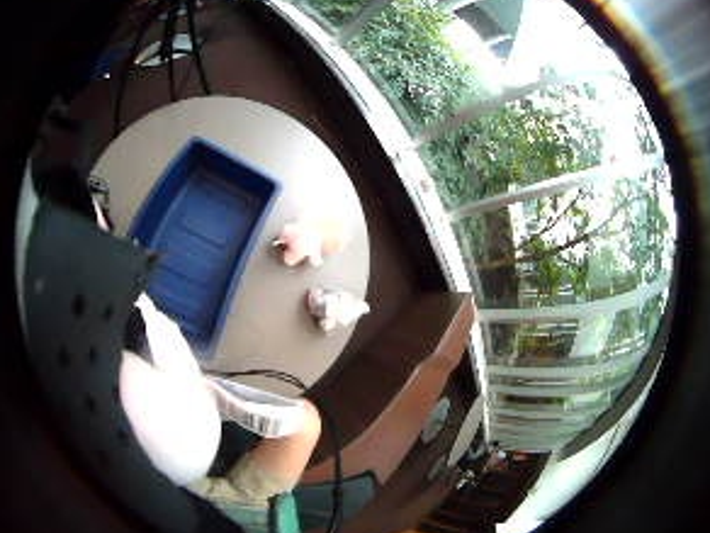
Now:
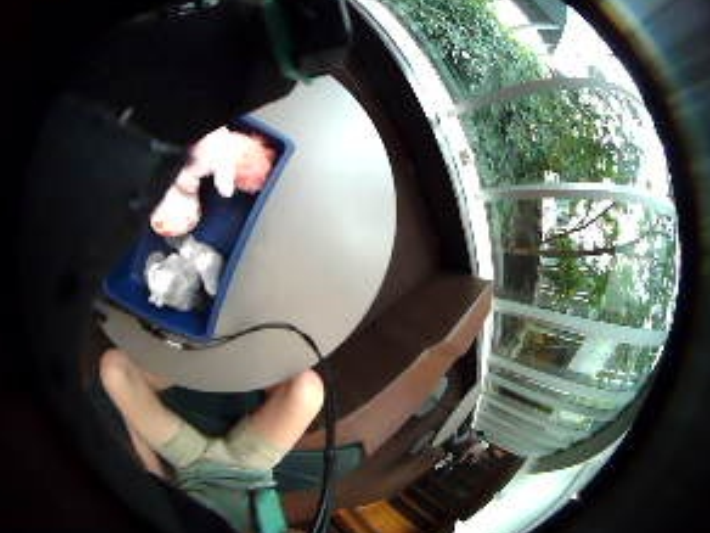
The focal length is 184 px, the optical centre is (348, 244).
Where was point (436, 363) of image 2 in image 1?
[432, 378]
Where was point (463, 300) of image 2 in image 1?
[445, 315]
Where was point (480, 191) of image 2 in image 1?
[445, 213]
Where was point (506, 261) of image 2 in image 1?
[483, 276]
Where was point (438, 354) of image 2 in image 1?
[432, 367]
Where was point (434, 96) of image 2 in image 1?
[392, 135]
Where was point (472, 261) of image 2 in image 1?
[448, 280]
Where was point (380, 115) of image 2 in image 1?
[347, 158]
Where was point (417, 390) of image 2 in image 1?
[418, 407]
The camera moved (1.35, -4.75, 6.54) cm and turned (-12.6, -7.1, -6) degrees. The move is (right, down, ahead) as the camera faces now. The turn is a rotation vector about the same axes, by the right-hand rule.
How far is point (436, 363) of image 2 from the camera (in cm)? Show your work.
In image 1: (432, 378)
Lens distortion: too large to triangulate
Estimated depth ≈ 80.8 cm
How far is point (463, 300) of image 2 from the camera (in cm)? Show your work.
In image 1: (445, 315)
Lens distortion: too large to triangulate
Estimated depth ≈ 94.4 cm
